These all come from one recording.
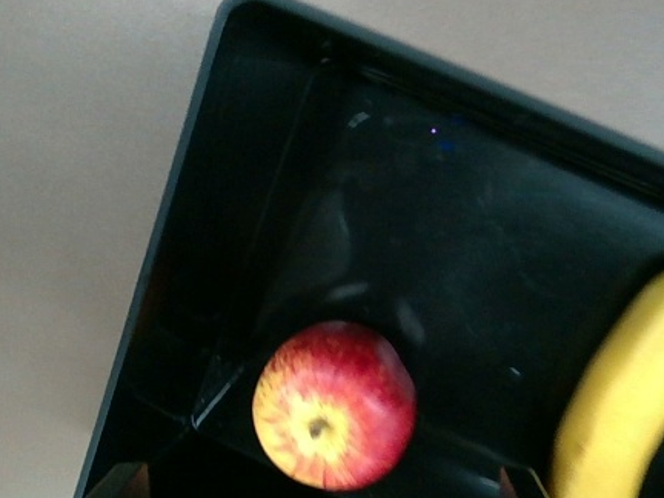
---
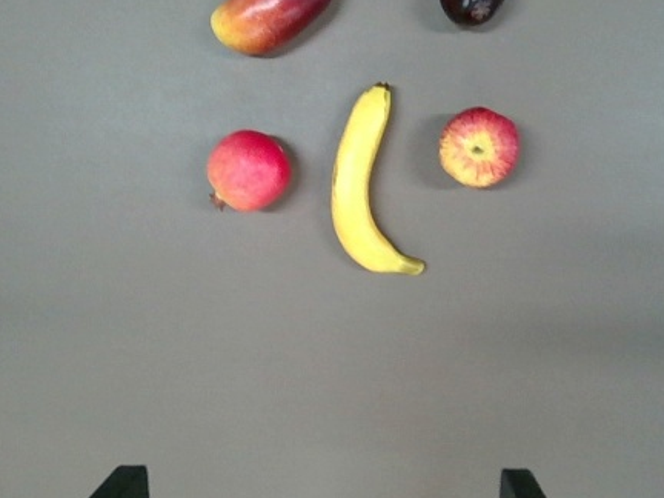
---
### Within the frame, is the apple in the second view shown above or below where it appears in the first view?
above

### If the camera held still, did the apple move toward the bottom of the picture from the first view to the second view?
no

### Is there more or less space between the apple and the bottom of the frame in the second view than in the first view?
more

